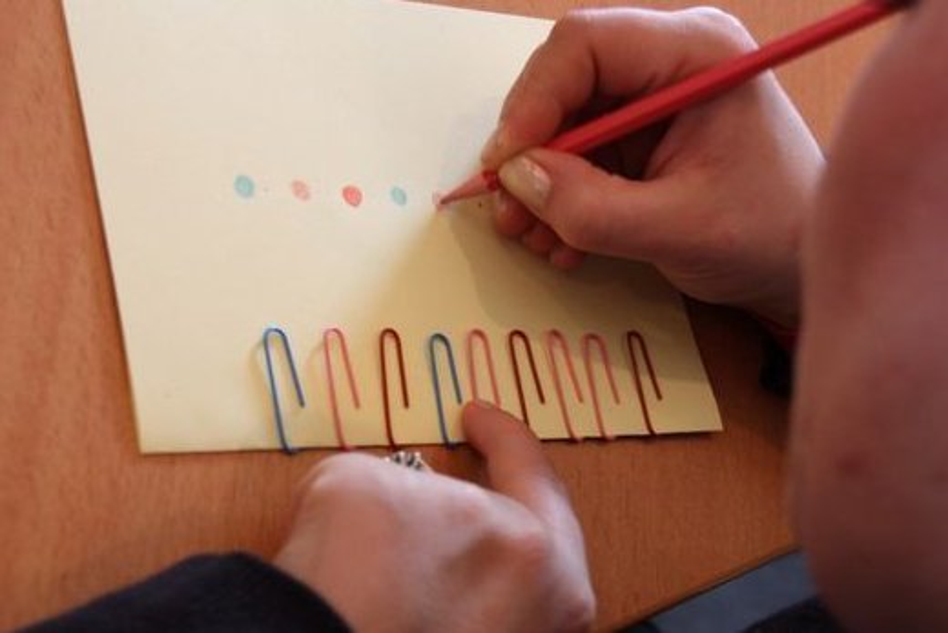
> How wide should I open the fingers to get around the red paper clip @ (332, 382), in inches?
0.4 in
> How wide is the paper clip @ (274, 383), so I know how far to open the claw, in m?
0.010 m
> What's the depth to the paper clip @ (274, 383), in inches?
23.6 in
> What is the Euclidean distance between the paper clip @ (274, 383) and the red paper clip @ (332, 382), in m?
0.023 m
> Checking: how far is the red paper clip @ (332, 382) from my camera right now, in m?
0.611 m
